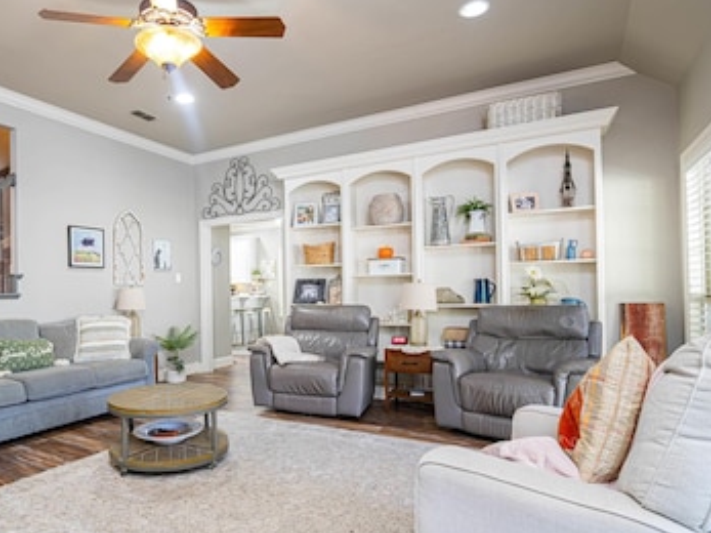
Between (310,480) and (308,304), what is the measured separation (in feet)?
8.83

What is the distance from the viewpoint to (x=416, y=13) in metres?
3.36

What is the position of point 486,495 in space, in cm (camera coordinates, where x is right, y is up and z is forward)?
(34, -63, 135)

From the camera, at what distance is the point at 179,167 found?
20.0 feet

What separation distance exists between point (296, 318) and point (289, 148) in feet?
7.53

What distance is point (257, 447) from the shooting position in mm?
3126

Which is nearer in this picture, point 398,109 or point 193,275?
point 398,109

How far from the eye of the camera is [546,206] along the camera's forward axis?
4.80 meters

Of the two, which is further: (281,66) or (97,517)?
(281,66)

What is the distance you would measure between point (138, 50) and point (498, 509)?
263 cm

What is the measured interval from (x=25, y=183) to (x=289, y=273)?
2.88 meters

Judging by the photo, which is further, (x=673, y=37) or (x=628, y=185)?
(x=628, y=185)

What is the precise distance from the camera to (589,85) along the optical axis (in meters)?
4.66

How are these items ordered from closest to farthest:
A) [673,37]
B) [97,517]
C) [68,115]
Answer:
[97,517], [673,37], [68,115]

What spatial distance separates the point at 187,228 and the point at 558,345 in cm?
458

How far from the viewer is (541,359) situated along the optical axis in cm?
403

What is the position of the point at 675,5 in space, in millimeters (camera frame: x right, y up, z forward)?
(1890, 1595, 3338)

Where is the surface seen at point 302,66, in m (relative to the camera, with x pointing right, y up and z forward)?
(-0.50, 1.66, 3.96)

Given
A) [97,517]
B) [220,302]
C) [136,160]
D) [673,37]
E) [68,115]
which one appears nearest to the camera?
[97,517]

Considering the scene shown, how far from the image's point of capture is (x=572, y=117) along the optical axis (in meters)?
4.40

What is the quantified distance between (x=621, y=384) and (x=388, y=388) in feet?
9.78

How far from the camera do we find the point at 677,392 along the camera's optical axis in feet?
4.35

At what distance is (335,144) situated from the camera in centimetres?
559
